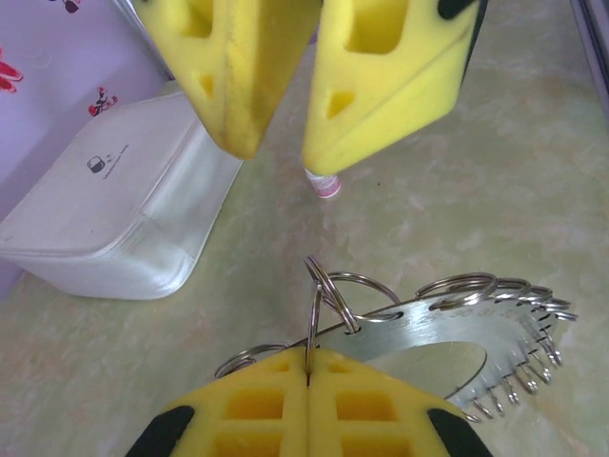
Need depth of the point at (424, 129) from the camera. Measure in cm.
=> 40.6
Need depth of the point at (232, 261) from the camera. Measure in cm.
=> 39.3
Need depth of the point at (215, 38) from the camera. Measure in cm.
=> 7.5
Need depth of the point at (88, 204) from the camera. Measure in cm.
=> 38.7
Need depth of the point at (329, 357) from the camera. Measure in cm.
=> 8.4
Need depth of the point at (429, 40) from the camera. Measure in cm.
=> 6.1
